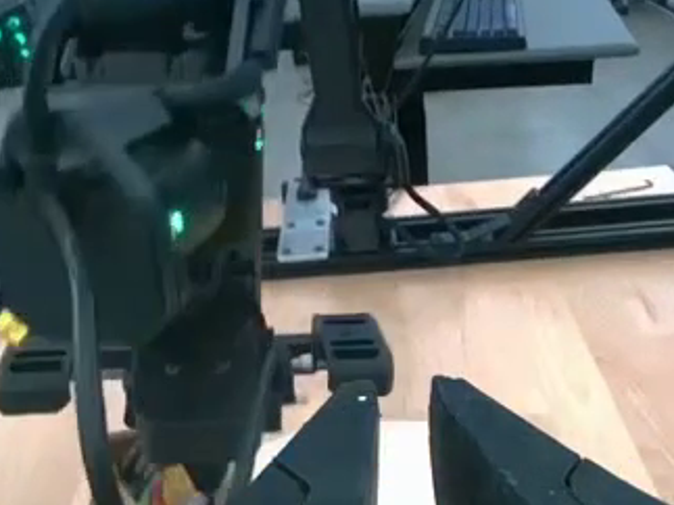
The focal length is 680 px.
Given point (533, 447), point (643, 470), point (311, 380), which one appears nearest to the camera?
point (533, 447)

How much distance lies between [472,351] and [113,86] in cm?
37.8

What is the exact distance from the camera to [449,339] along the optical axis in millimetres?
548

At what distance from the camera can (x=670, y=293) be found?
0.570 meters

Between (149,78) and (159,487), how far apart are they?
0.554ft

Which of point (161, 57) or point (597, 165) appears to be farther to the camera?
point (597, 165)

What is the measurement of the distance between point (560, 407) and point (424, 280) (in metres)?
0.191

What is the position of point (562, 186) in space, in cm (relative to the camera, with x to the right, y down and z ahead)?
(20.2, -5.9, 61.0)

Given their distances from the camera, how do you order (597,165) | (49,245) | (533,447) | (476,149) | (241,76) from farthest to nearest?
(476,149) > (597,165) > (241,76) > (49,245) > (533,447)

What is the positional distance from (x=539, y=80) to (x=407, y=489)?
774 millimetres

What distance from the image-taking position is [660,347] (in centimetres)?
51.4

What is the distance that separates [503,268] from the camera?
632 millimetres

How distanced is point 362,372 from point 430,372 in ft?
0.722

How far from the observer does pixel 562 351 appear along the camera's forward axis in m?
0.521

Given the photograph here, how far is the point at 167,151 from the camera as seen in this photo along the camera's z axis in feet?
0.725

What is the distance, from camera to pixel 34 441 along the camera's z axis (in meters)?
0.494

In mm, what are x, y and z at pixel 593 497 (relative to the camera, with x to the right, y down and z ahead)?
(25, 24, 65)

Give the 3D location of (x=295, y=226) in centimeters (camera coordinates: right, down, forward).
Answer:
(-4.3, -2.6, 69.1)

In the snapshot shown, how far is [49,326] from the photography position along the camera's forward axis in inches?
8.14

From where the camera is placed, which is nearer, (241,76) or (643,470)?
(241,76)

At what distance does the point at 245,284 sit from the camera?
0.283 metres

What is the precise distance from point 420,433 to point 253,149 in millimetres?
271

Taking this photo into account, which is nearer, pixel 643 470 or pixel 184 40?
pixel 184 40
